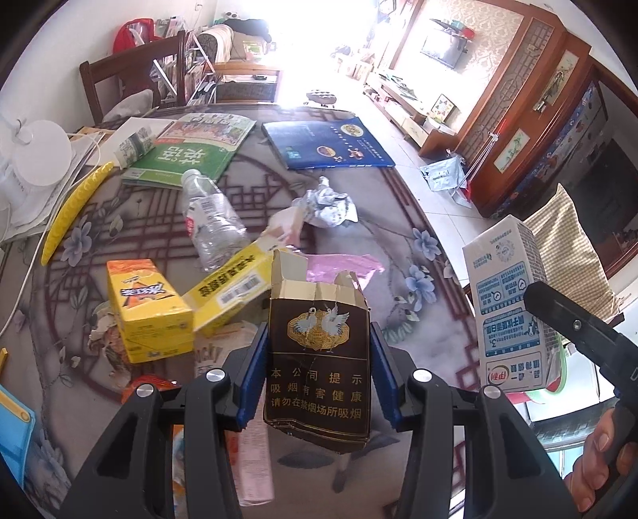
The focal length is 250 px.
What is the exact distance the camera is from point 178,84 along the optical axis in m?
0.63

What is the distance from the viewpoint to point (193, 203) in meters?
0.26

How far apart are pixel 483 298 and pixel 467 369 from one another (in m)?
0.22

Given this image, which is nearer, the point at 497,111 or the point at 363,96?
the point at 497,111

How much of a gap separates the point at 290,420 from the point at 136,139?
462mm

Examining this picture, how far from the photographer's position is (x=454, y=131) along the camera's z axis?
2091mm

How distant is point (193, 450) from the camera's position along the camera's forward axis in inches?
1.73

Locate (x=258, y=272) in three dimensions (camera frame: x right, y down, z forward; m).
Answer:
(-0.053, 0.003, 0.210)

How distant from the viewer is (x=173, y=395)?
6.8 cm

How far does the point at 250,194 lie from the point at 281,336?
0.30 meters

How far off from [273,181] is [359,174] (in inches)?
6.76

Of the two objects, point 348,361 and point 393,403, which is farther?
point 348,361

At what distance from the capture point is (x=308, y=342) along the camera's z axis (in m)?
0.10

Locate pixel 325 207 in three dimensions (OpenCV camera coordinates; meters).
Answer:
(0.009, -0.081, 0.315)

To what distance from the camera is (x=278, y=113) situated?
52.3 cm

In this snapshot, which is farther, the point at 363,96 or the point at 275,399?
the point at 363,96

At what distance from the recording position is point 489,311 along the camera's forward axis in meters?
0.13

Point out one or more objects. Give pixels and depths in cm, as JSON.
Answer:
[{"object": "torn brown cigarette pack", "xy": [317, 343], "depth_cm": 10.3}, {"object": "yellow drink box", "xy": [148, 308], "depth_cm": 15.5}, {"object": "floral tablecloth", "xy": [399, 224], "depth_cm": 40.2}, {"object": "milk carton", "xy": [509, 308], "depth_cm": 11.7}, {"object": "plastic bottle", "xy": [211, 216], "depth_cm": 24.5}, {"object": "crumpled foil wrapper", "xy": [327, 204], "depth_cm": 31.9}]
